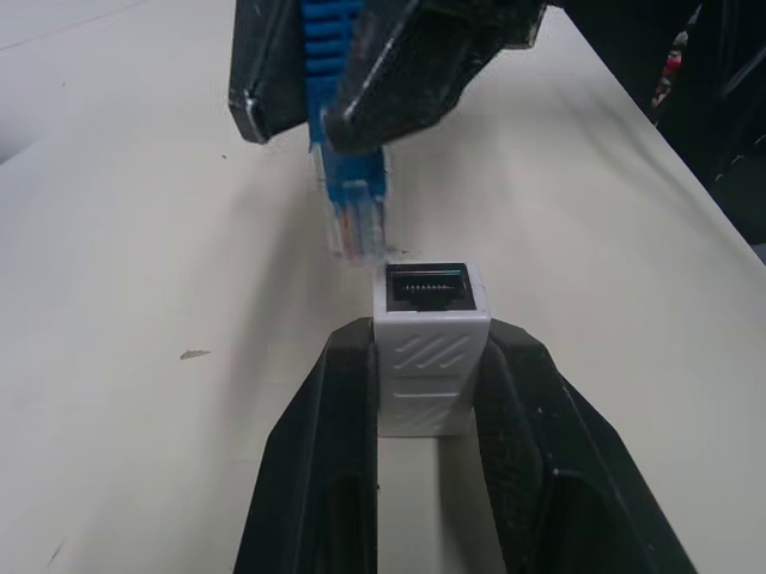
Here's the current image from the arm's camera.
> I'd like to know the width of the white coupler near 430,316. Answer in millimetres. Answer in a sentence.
The physical width of the white coupler near 430,316 comes out to 18 mm.
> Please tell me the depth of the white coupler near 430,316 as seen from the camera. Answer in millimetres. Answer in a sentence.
The camera is separated from the white coupler near 430,316 by 79 mm.
